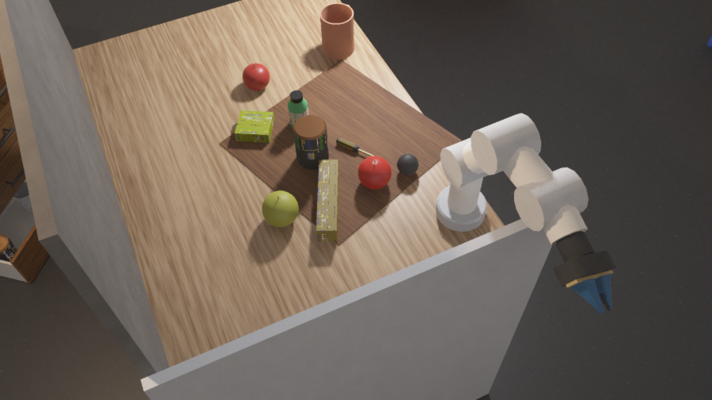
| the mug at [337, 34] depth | 163 centimeters |
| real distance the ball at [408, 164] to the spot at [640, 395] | 108 centimeters |
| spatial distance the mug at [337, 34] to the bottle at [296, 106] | 26 centimeters |
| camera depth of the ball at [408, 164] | 142 centimeters |
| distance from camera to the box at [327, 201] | 137 centimeters |
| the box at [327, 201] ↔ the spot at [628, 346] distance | 118 centimeters |
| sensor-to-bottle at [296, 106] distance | 148 centimeters |
